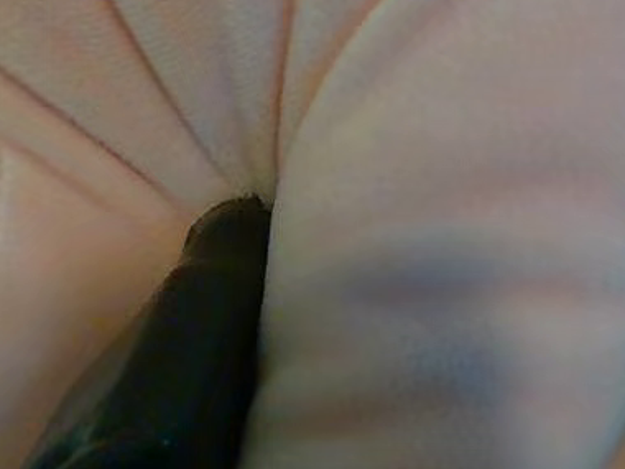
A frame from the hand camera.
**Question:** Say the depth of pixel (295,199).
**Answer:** 75 millimetres.

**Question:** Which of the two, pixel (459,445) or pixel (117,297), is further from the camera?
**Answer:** Pixel (117,297).

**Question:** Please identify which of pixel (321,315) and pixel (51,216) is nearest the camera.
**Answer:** Pixel (321,315).

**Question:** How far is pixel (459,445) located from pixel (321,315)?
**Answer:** 18 millimetres.

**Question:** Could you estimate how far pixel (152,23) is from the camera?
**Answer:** 83 millimetres.

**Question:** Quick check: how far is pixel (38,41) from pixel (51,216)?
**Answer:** 22 millimetres.

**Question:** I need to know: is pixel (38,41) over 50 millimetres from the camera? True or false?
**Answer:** True.

